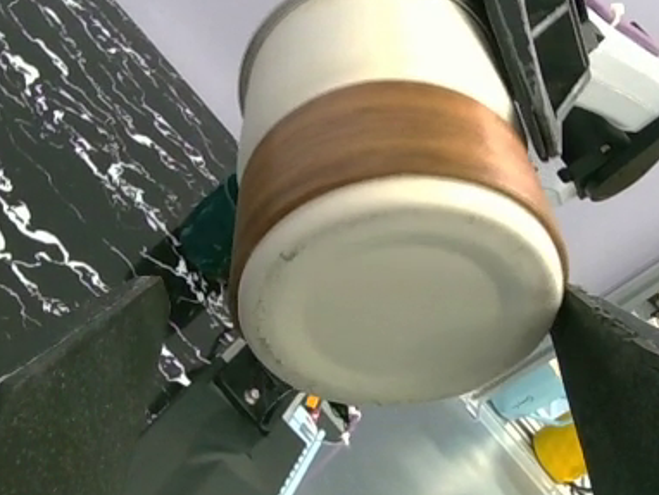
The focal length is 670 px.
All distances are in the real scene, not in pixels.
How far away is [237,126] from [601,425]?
2.837 feet

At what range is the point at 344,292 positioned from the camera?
0.126m

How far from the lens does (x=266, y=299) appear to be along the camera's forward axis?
0.126 meters

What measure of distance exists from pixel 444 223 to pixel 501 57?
0.075m

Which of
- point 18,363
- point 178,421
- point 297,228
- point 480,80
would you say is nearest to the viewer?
point 18,363

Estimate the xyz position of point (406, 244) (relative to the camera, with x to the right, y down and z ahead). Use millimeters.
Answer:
(13, -1, 117)

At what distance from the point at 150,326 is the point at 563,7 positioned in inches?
6.03

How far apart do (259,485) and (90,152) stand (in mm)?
360

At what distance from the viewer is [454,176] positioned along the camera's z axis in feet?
0.371

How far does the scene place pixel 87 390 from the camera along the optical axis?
11.2cm

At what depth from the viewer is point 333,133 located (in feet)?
0.402

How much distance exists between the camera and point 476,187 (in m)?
0.114

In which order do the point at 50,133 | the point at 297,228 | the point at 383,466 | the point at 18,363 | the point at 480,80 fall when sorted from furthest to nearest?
the point at 383,466 > the point at 50,133 > the point at 480,80 > the point at 297,228 > the point at 18,363

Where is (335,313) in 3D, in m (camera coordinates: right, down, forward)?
(0.001, 0.012, 0.130)

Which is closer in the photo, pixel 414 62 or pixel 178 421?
pixel 414 62

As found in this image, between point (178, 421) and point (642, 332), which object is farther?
point (178, 421)

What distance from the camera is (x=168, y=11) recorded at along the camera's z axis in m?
0.940

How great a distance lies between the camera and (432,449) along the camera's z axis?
31.91 inches

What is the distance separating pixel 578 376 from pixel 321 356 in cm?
5.1

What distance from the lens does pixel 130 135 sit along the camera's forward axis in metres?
0.750

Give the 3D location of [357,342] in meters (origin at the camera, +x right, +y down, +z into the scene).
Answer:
(0.006, 0.019, 0.137)

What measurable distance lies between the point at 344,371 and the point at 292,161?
47 millimetres
